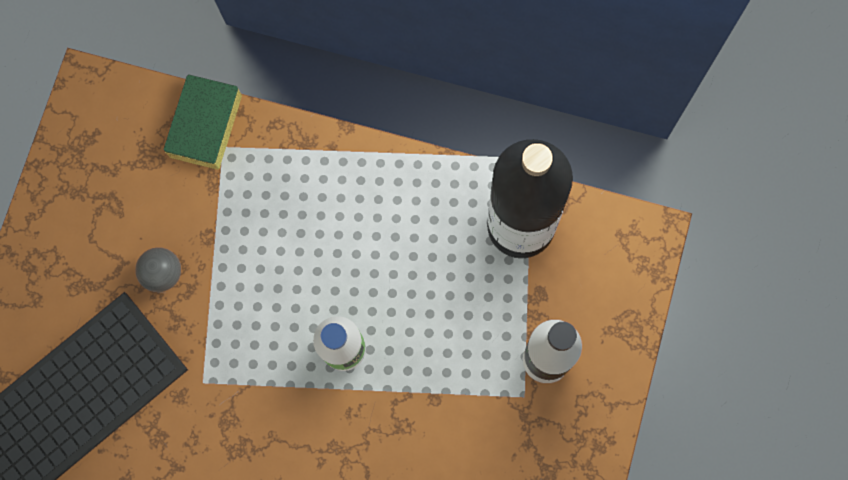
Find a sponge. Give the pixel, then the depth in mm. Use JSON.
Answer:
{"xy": [203, 121], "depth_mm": 1515}

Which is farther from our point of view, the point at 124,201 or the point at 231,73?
the point at 231,73

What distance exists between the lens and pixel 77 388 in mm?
1463

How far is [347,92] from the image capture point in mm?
2251

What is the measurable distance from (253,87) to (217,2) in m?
0.177

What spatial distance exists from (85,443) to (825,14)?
1.595m

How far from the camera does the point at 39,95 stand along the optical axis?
226.7cm

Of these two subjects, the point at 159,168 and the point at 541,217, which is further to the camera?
the point at 159,168

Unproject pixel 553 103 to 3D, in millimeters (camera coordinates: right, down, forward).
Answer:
(243, -256, 2198)

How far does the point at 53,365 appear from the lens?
4.824 ft

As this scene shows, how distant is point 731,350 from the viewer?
83.76 inches

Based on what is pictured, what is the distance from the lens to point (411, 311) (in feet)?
4.885

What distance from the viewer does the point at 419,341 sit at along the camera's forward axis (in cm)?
148.1

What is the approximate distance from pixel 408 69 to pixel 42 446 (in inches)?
42.42

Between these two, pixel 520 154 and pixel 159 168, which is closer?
pixel 520 154

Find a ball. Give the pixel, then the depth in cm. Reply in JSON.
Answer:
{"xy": [158, 269], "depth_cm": 145.3}

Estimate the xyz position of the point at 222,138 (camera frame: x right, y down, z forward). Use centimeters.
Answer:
(-26.0, -13.1, 151.2)

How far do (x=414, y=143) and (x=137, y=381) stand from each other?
466 mm

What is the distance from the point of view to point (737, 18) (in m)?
1.649
